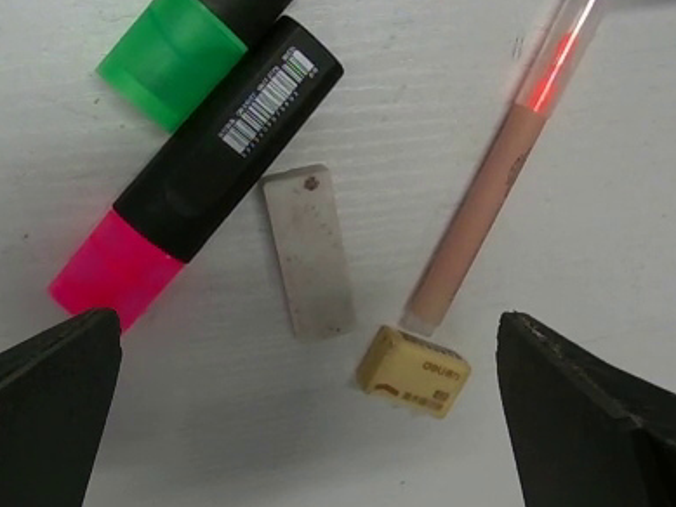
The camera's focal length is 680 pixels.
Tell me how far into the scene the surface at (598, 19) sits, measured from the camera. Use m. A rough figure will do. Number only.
0.21
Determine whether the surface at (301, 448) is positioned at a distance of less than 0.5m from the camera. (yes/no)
yes
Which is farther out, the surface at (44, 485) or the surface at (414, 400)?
surface at (414, 400)
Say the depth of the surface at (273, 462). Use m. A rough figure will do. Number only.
0.24
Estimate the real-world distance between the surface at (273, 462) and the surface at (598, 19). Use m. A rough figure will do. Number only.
0.18
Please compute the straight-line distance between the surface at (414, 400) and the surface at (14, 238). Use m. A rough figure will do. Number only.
0.14
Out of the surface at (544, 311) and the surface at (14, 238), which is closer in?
surface at (14, 238)
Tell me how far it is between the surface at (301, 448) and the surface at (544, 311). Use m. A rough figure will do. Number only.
0.10
